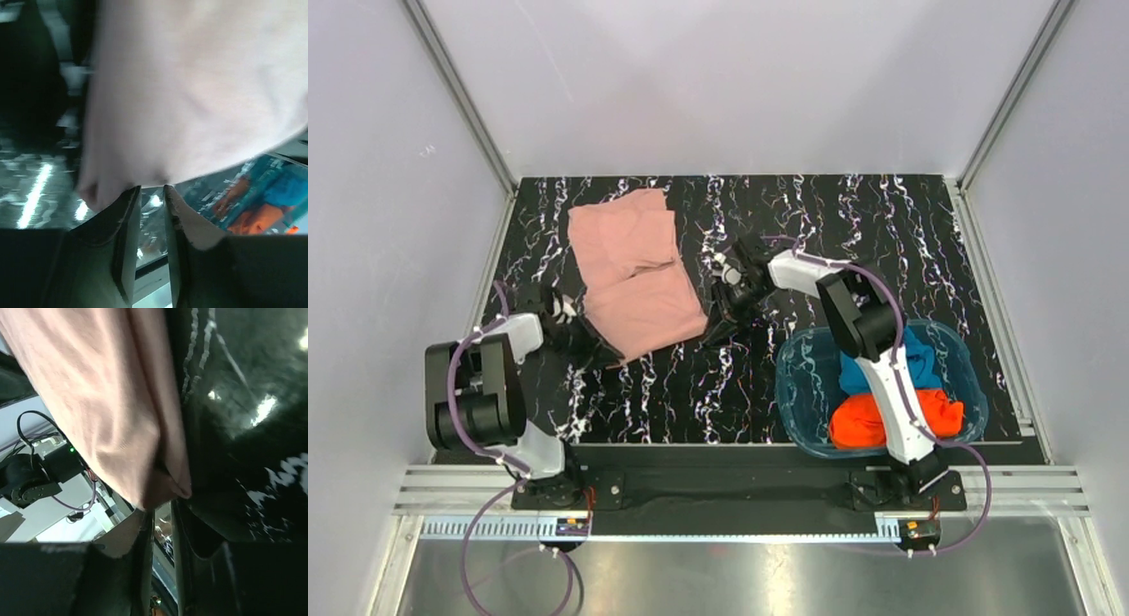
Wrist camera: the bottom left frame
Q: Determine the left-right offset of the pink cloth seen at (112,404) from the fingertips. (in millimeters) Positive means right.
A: -17
